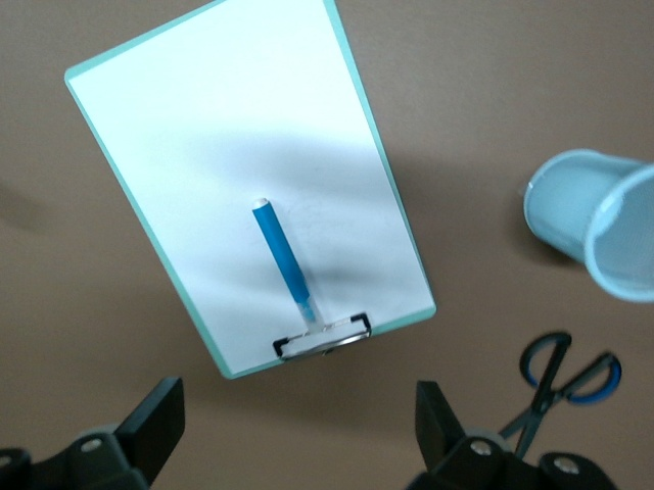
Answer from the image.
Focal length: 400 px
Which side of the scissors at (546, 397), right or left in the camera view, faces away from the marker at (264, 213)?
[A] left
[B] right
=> B
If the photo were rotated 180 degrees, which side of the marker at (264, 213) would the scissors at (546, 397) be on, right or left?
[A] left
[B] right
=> A
